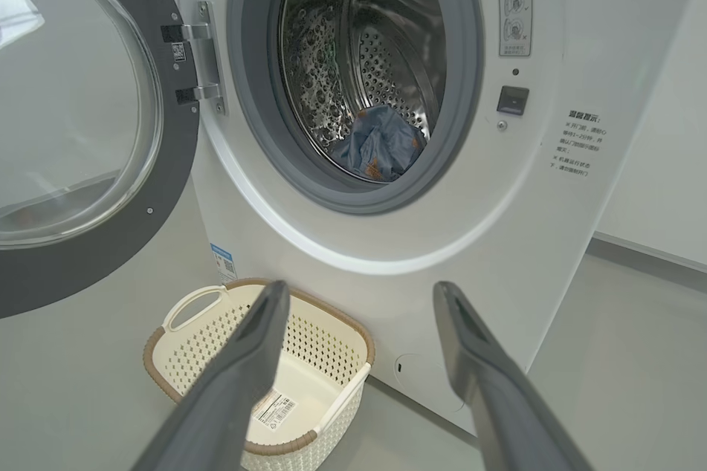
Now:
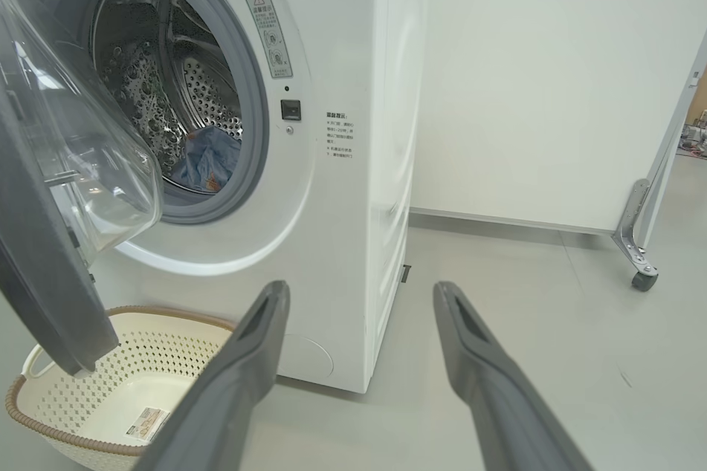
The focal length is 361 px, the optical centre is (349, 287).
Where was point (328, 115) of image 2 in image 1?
[571, 114]
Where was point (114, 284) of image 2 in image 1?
[252, 252]
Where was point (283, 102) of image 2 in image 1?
[505, 88]
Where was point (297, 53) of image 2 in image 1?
[547, 27]
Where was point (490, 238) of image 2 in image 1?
[670, 282]
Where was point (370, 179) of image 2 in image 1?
[601, 206]
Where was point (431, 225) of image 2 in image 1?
[595, 251]
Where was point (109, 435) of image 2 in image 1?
hidden
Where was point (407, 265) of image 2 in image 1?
hidden
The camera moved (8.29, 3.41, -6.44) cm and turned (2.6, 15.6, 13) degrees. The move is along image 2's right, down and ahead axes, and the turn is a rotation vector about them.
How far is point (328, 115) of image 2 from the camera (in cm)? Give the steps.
Match in image 1: (571, 114)
Lens distortion: small
With the camera's turn undone = (571, 114) rotated by (-2.6, -15.6, -13) degrees = (414, 120)
Disparity in x = 414 - 328 = 86 px
Pixels from centre = 414 - 349 = 65 px
Depth = (focal length * move right - pixels from centre * move ahead) / disparity = (361 * 8.29 - 65 * (-6.44)) / 86 = (2992.69 - (-418.6)) / 86 = 3411.29 / 86 = 39.7 cm
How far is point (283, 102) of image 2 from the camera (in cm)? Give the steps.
Match in image 1: (505, 88)
Lens distortion: small
With the camera's turn undone = (505, 88) rotated by (-2.6, -15.6, -13) degrees = (355, 103)
Disparity in x = 355 - 283 = 72 px
Pixels from centre = 355 - 349 = 6 px
Depth = (focal length * move right - pixels from centre * move ahead) / disparity = (361 * 8.29 - 6 * (-6.44)) / 72 = (2992.69 - (-38.64)) / 72 = 3031.33 / 72 = 42.1 cm
